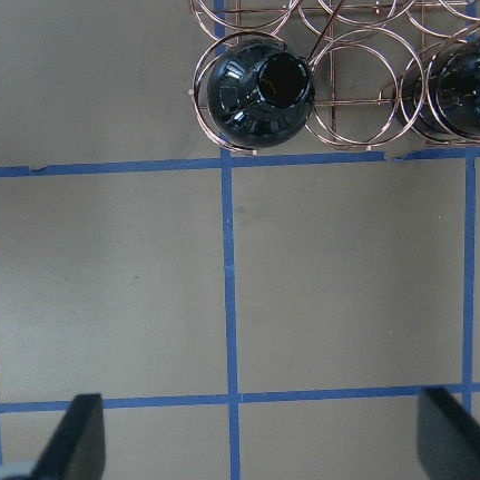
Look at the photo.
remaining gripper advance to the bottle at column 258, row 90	3.6 inches.
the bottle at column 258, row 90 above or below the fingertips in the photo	Above.
